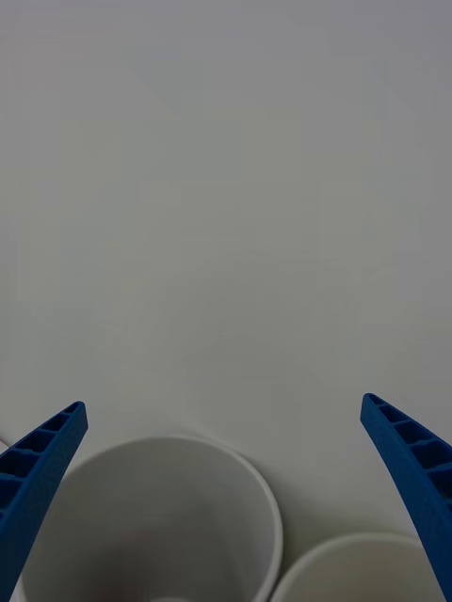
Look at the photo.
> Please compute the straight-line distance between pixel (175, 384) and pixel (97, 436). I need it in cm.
19.2cm
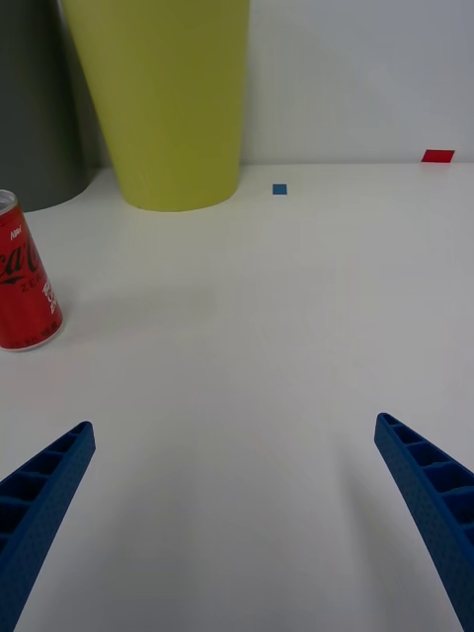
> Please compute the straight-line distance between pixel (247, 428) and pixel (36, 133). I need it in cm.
41.9cm
